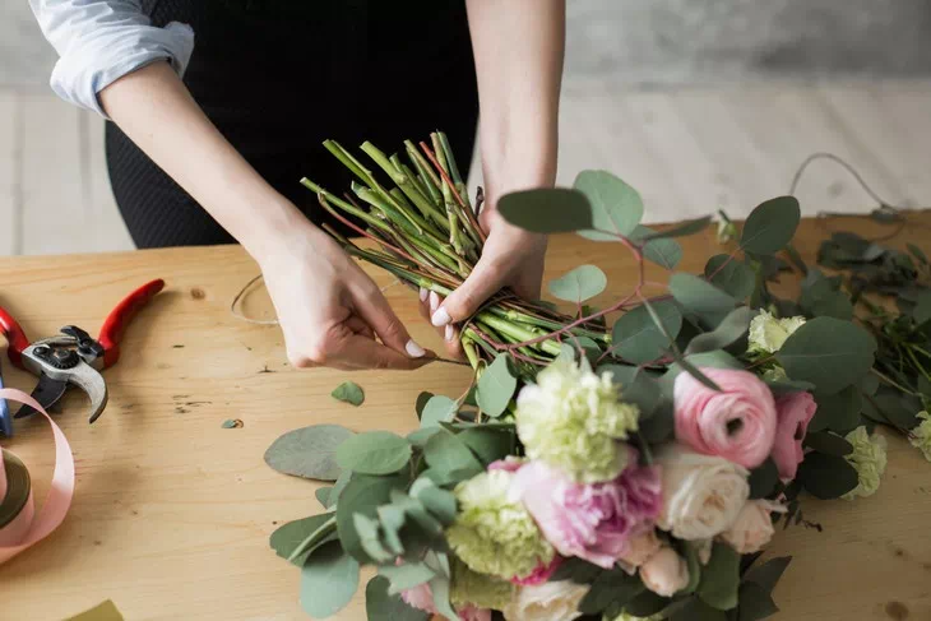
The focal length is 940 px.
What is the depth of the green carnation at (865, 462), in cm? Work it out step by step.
Endpoints: (864, 426), (861, 498)
Physical size ≈ 7.1 cm
Apparent size = sqrt((864 - 861)^2 + (498 - 426)^2) = 72 px
Depth = focal length * physical size / apparent size = 940 * 7.1 / 72 = 92.7 cm
